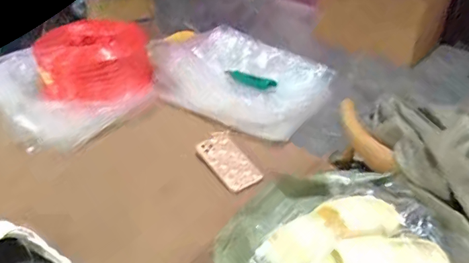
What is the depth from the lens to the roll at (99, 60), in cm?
116.1
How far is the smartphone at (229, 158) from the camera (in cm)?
96.4
